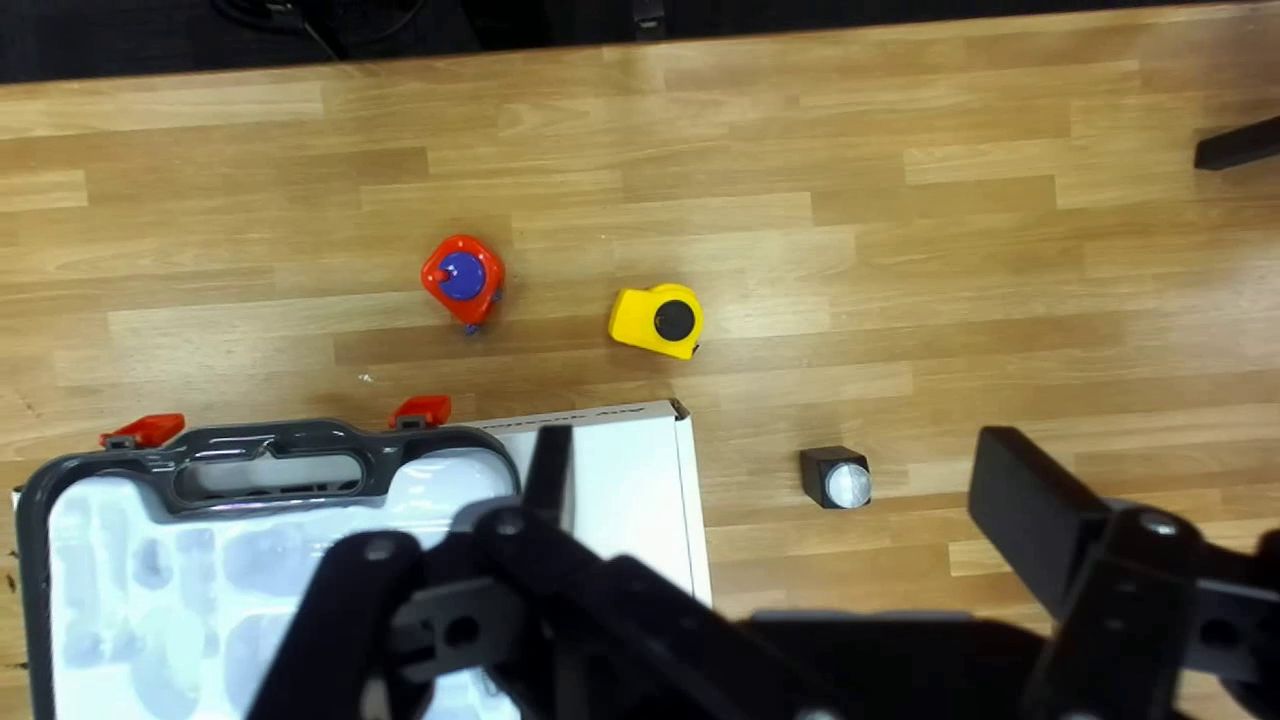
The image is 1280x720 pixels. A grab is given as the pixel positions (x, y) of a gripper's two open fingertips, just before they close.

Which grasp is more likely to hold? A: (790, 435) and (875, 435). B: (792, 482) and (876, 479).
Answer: B

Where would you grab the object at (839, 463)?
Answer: [[797, 479], [874, 474]]

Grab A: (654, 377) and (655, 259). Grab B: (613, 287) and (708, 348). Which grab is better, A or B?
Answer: B

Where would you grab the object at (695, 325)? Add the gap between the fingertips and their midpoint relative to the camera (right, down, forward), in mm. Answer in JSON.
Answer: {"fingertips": [[605, 304], [710, 336]], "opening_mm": 82, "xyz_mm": [12, -32, 550]}

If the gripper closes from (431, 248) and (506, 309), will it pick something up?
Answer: Yes

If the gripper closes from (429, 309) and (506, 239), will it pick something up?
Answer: Yes

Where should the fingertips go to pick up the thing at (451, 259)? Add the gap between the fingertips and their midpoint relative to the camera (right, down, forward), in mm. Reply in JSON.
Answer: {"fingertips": [[452, 343], [483, 227]], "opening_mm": 89, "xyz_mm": [-129, -58, 546]}

